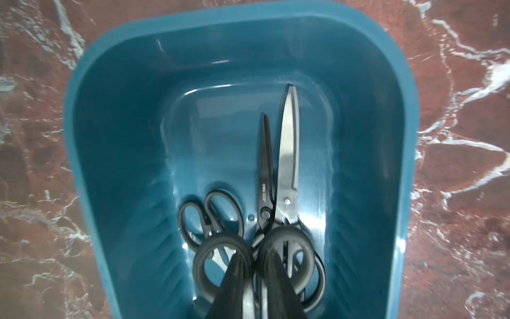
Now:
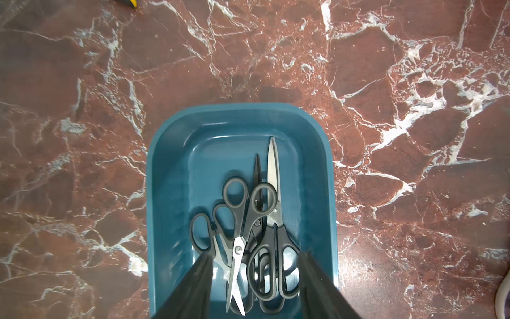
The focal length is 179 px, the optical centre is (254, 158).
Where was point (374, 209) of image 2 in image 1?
[446, 195]
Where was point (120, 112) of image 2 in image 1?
[55, 56]
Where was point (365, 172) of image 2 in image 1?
[443, 140]
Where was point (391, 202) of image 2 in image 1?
[477, 186]
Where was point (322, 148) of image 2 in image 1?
[398, 106]
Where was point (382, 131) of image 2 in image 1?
[492, 66]
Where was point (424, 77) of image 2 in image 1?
out of view
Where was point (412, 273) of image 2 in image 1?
[485, 279]
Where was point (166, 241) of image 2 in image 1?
[135, 249]
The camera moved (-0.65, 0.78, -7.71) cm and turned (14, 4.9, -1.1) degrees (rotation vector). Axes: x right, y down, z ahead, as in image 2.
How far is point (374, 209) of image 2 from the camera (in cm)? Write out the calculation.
In image 1: (446, 195)
Lens distortion: small
Corrected for the turn = (446, 195) rotated by (-14, -4.9, 1.1) degrees = (429, 242)
Disparity in x = 429 − 374 = 55 px
Pixels from centre = 429 − 254 = 175 px
Depth = (focal length × move right − pixels from centre × move ahead) ÷ disparity = (179 × (-0.65) − 175 × (-7.71)) ÷ 55 = (-116.35 − (-1349.25)) ÷ 55 = 1232.9 ÷ 55 = 22.4 cm
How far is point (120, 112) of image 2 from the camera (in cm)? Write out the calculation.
In image 1: (55, 56)
Lens distortion: small, but non-square pixels can throw off triangulation
Estimated depth ≈ 22.4 cm
